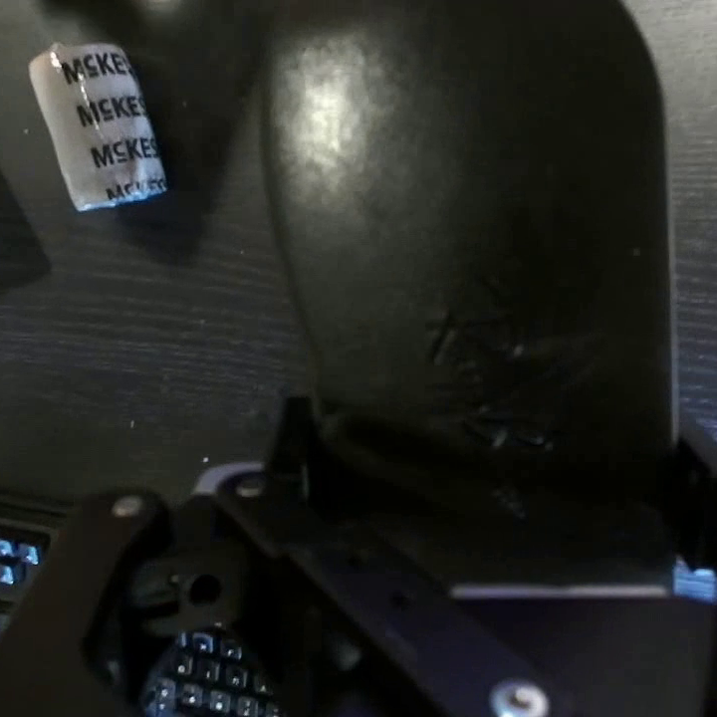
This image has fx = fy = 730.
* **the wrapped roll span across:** 50 mm
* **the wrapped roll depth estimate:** 365 mm
